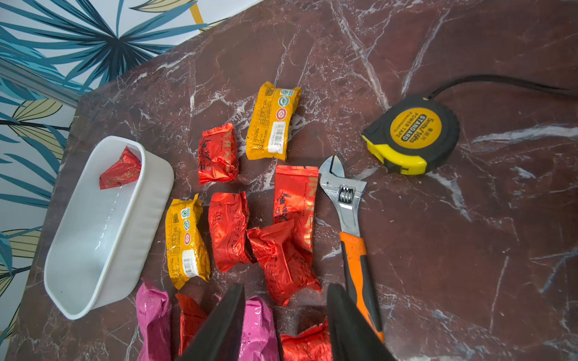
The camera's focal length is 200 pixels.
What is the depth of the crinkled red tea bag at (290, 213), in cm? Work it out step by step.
Real size ≈ 4.9 cm
Opposite edges: (273, 212), (313, 215)
Apparent size = √((313 - 273)² + (215 - 212)²) = 40 px
Depth = focal length × real size / apparent size = 200 × 4.9 / 40 = 24.5 cm
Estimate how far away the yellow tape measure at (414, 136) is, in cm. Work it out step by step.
Real size ≈ 6.9 cm
Opposite edges: (391, 107), (438, 165)
Apparent size = √((438 - 391)² + (165 - 107)²) = 75 px
Depth = focal length × real size / apparent size = 200 × 6.9 / 75 = 18.4 cm
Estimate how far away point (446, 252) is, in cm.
19.0
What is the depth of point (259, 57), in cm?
34.9
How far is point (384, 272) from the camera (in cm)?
20.5
